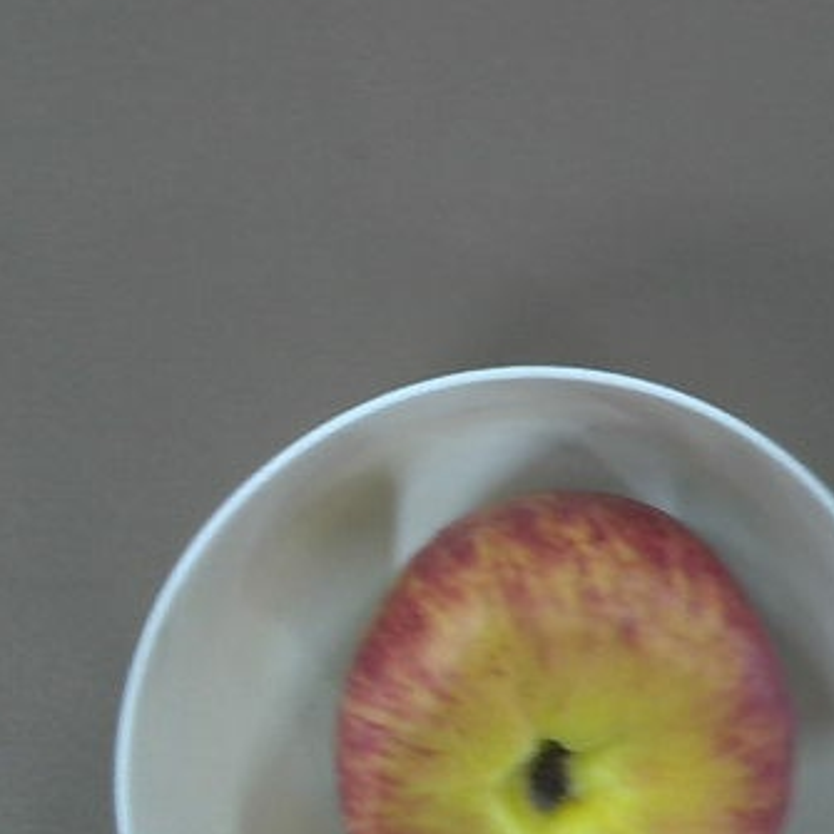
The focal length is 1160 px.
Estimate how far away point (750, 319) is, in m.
0.222
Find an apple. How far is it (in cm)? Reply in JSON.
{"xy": [566, 688], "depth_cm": 17.8}
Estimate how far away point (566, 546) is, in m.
0.185
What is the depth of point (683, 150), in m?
0.223
